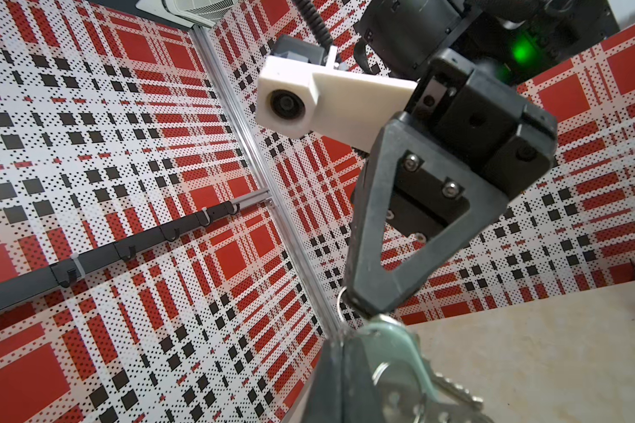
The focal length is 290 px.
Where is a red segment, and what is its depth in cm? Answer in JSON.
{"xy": [27, 384], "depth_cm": 37.7}
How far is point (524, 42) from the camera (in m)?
0.200
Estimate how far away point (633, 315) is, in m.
0.463
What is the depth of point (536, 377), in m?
0.444
